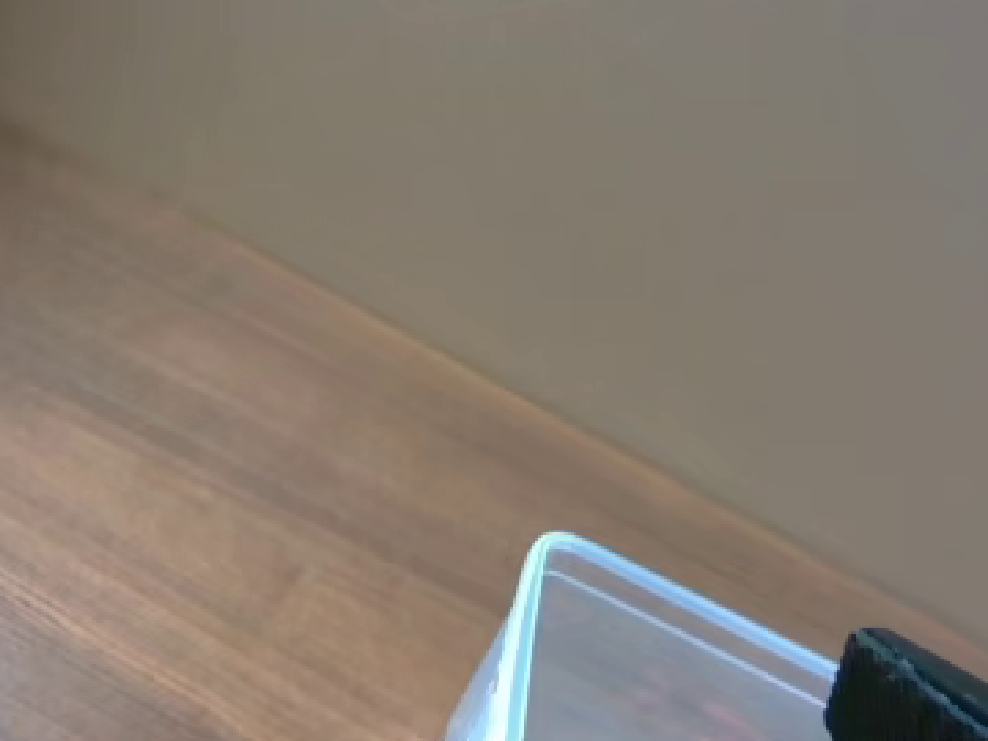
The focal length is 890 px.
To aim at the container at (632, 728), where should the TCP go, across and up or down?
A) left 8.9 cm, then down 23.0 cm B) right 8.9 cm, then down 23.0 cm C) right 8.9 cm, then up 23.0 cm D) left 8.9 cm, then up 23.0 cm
B
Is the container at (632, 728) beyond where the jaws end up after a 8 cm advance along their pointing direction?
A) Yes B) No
A
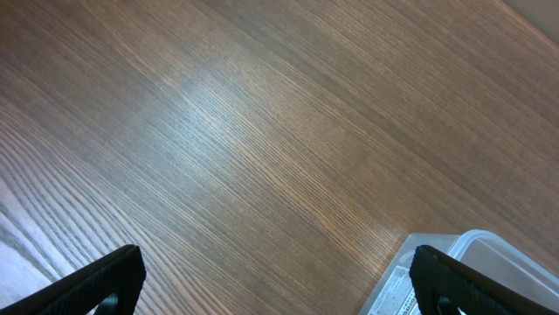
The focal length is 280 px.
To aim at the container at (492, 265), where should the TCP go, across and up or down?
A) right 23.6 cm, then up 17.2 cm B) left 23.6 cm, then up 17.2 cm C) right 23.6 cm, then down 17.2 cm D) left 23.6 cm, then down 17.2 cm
C
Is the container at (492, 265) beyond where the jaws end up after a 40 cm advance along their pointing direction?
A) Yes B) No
B
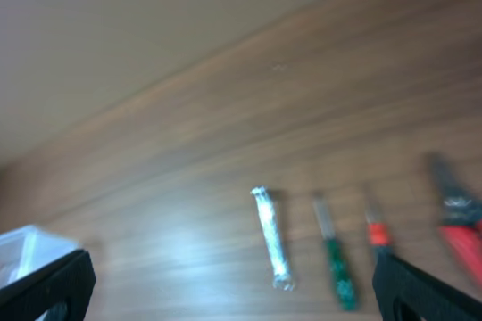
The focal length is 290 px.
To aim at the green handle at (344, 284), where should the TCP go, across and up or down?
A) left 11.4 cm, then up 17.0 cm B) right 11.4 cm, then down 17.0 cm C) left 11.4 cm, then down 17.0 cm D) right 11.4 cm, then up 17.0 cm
B
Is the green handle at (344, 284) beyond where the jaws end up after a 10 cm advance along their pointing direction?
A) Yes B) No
A
